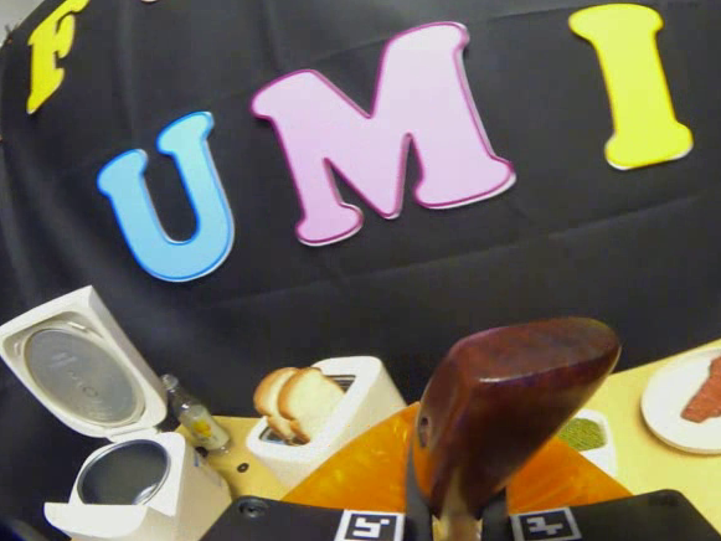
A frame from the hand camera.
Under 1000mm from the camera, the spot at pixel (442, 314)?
Yes.
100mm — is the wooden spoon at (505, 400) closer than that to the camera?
Yes.
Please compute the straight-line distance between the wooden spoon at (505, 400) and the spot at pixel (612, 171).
588mm.
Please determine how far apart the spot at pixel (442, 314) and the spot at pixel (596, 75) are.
497mm.
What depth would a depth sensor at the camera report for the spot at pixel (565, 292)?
576mm.
